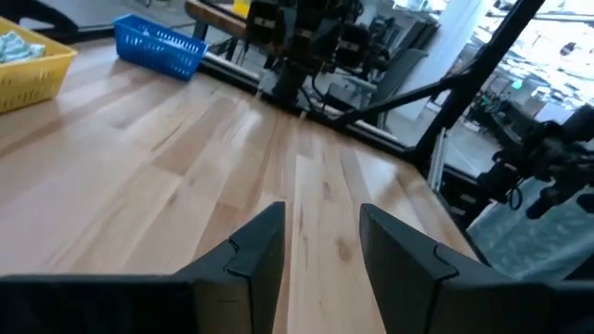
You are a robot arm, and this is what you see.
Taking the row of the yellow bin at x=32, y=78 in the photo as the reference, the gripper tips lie below it.
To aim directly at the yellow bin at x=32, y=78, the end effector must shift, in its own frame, up.
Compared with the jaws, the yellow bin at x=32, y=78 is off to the left.
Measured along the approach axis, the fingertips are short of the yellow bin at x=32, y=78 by 21.3 cm.
